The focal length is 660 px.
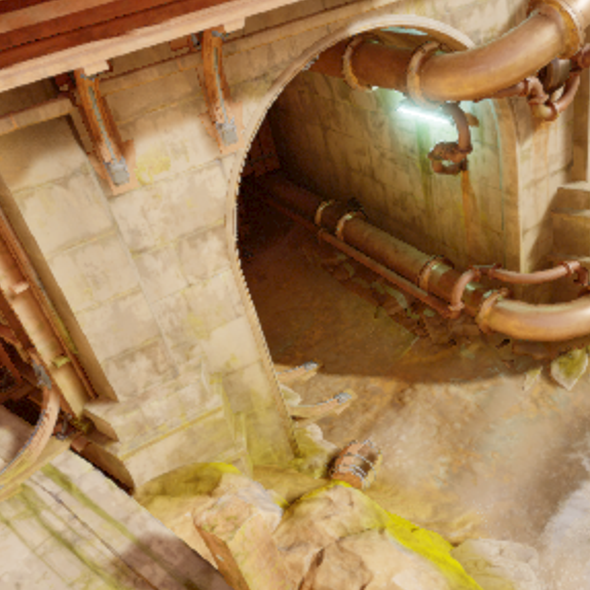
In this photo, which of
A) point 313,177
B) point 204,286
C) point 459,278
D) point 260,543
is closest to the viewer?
point 260,543

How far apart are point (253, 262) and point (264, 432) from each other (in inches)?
273

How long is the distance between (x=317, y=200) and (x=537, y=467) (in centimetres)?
777

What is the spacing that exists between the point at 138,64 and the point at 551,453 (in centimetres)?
682

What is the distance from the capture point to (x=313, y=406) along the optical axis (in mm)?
10125

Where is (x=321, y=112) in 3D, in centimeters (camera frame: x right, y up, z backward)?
(60, 350, -1347)

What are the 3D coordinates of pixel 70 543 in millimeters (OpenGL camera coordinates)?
(-2160, -2454, -6361)

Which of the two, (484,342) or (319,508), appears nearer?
(319,508)

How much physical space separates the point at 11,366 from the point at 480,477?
6.02 m

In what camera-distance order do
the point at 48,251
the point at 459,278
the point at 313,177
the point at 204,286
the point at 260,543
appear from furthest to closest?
the point at 313,177 > the point at 459,278 > the point at 204,286 > the point at 48,251 > the point at 260,543

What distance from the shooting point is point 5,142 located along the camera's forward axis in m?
5.89

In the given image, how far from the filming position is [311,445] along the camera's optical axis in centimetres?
912

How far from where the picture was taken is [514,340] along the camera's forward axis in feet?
33.4

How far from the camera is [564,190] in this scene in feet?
30.1

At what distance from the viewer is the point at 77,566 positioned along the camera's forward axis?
20.2 feet

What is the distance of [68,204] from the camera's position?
6.27 meters

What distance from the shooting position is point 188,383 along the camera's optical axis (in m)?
7.22

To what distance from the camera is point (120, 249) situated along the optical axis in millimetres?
6613

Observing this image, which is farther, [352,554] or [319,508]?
[319,508]

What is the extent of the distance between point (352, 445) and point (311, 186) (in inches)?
317

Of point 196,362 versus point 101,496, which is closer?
point 101,496

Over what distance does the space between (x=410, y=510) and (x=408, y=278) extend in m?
5.05

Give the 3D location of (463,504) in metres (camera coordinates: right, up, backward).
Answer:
(2.18, -2.71, -8.03)
